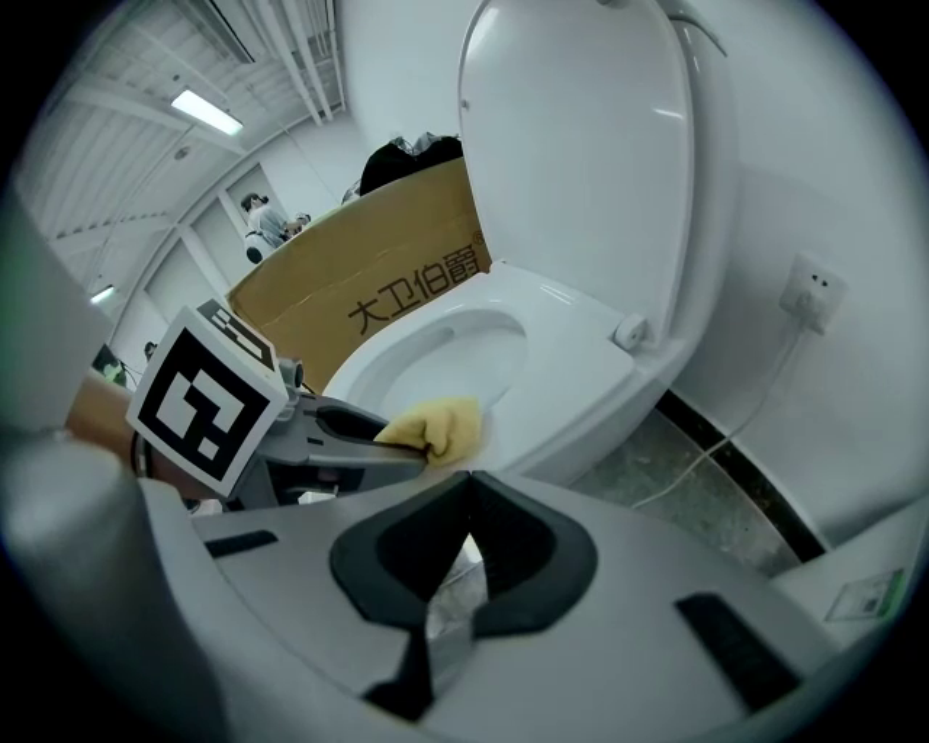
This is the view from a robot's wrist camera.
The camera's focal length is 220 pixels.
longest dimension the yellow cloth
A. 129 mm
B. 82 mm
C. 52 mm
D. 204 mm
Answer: B
